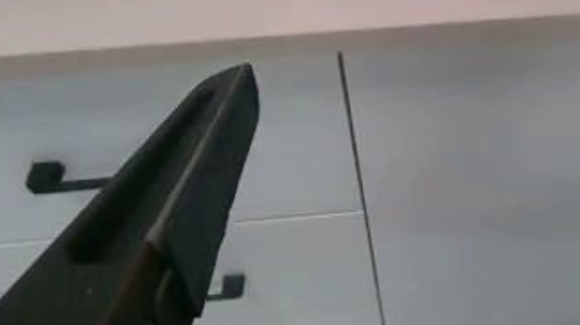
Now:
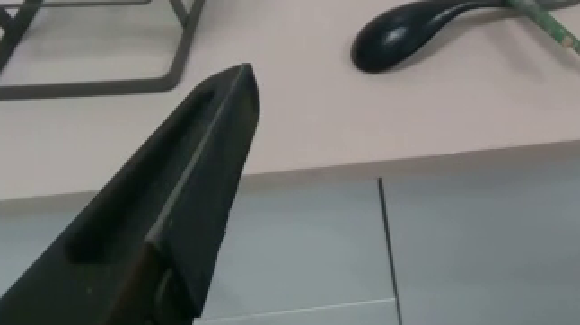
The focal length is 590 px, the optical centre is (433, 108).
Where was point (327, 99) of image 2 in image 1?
out of view
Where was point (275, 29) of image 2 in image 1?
out of view
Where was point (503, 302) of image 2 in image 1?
[470, 223]
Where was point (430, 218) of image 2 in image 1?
[391, 110]
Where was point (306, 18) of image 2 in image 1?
out of view
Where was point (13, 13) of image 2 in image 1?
out of view
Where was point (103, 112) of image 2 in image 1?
out of view
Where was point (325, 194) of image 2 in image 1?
[290, 75]
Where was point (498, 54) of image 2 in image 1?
out of view
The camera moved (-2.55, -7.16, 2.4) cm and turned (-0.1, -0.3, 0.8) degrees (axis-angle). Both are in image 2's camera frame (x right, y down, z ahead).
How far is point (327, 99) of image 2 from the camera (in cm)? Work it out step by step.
In image 1: out of view, so can't triangulate
Depth ≈ 33.8 cm
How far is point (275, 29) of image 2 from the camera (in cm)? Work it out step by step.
In image 1: out of view, so can't triangulate
Depth ≈ 37.6 cm
